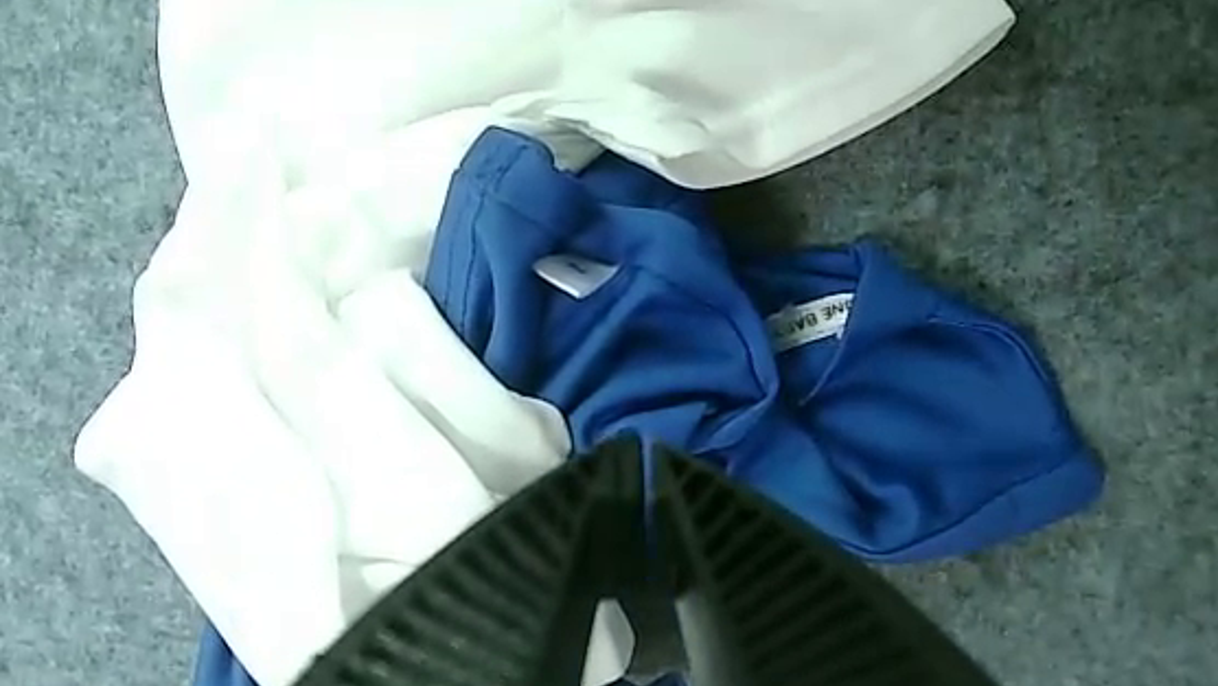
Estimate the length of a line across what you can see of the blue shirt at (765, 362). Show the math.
True size ≈ 17.0 cm
Edges: (436, 240), (1101, 487)
Size in the image = √((1101 - 436)² + (487 - 240)²) = 709 px
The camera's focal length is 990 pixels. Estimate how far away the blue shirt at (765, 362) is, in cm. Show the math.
Depth = focal length × true size / size in the image = 990 × 17.0 / 709 = 23.7 cm
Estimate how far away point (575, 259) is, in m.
0.227
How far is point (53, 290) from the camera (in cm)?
30.6
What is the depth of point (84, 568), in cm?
31.4
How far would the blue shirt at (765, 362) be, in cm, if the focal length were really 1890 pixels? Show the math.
Depth = focal length × true size / size in the image = 1890 × 17.0 / 709 = 45.3 cm
